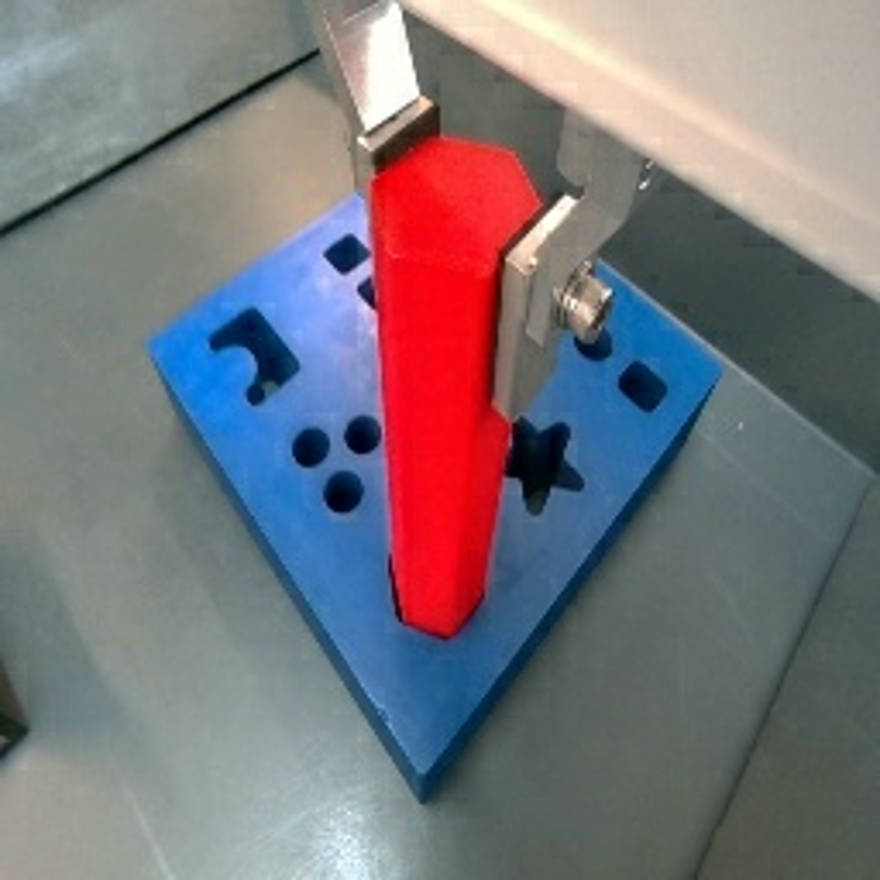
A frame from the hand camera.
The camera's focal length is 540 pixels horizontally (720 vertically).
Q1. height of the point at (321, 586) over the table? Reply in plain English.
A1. Measured up from the table, the point at (321, 586) is at 5.0 cm.

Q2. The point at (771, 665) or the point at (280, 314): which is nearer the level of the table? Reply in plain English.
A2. Of the point at (771, 665) and the point at (280, 314), the point at (771, 665) is lower.

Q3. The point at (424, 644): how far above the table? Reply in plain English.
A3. Relative to the table, the height of the point at (424, 644) is 4.9 cm.

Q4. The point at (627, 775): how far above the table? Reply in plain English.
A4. Relative to the table, the height of the point at (627, 775) is 0.0 cm.

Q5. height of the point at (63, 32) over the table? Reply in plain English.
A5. Measured up from the table, the point at (63, 32) is at 6.6 cm.

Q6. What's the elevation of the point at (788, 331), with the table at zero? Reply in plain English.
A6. The point at (788, 331) is 2.9 cm above the table.

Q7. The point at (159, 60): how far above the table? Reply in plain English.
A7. The point at (159, 60) is 3.4 cm above the table.

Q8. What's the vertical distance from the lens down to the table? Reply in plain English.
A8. The camera is 26.8 cm above the table.

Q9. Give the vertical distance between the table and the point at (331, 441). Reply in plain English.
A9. Measured up from the table, the point at (331, 441) is at 4.9 cm.

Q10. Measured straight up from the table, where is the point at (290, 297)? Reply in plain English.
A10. Relative to the table, the height of the point at (290, 297) is 4.9 cm.

